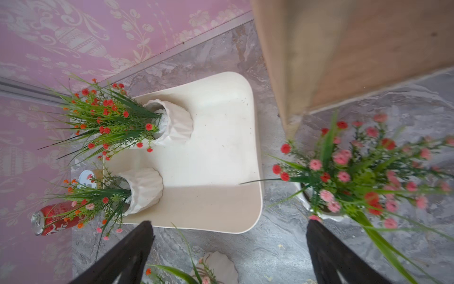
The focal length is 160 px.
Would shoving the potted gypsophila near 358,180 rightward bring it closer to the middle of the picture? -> no
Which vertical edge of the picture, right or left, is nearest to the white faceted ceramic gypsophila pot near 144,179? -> left
